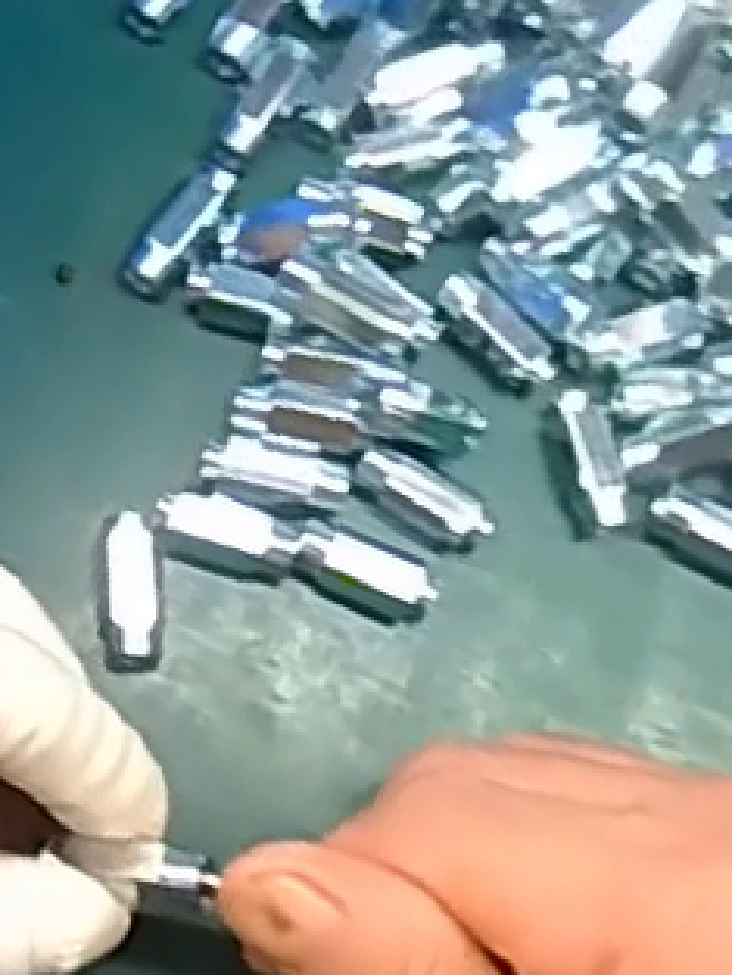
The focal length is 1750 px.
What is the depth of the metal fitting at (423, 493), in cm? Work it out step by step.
Opposite edges: (361, 454), (490, 535)
Actual size ≈ 2.9 cm
Size in pixels = √((490 − 361)² + (535 − 454)²) = 152 px
Depth = focal length × actual size ÷ size in pixels = 1750 × 2.9 ÷ 152 = 33.4 cm
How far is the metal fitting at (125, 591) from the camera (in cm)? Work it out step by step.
Opposite edges: (126, 509), (132, 672)
Actual size ≈ 3.1 cm
Size in pixels = √((132 − 126)² + (672 − 509)²) = 163 px
Depth = focal length × actual size ÷ size in pixels = 1750 × 3.1 ÷ 163 = 33.3 cm
